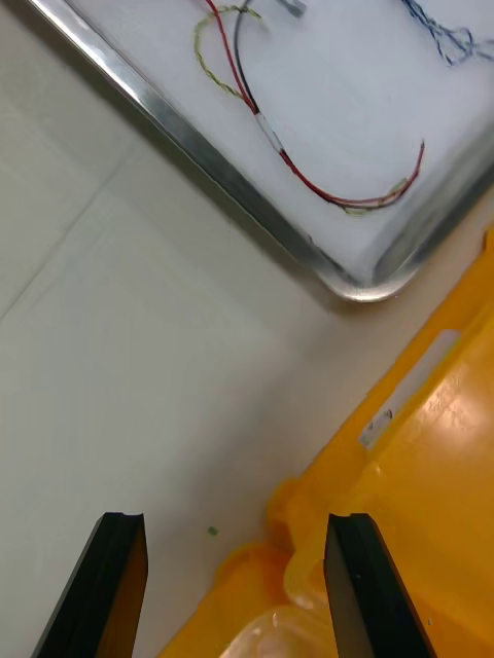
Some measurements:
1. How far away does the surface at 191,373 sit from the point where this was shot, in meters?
Estimated at 0.257 m.
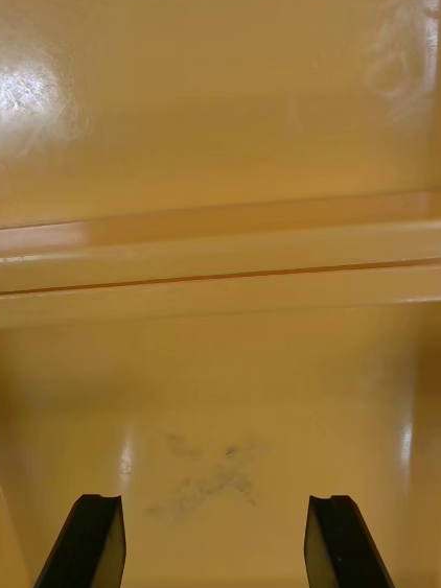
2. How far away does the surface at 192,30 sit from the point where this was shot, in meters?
Estimated at 0.192 m.
